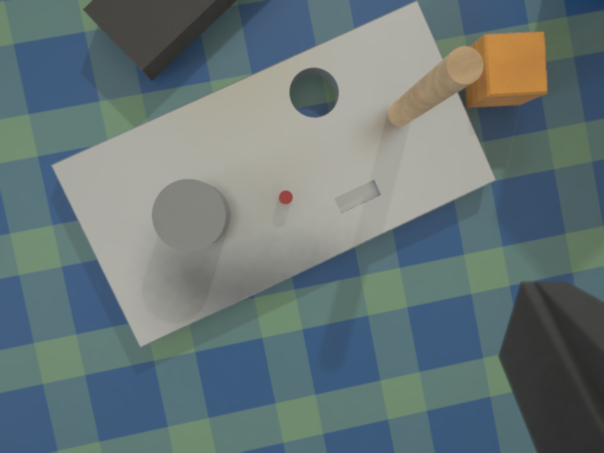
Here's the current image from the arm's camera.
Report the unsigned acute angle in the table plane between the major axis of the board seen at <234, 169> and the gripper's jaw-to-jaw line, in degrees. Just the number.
26
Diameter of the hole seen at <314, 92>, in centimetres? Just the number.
1.9
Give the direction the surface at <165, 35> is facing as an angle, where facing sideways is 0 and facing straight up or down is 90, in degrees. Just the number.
90
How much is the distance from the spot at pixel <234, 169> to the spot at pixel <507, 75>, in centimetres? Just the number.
10.6
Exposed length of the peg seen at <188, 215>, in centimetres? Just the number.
2.3
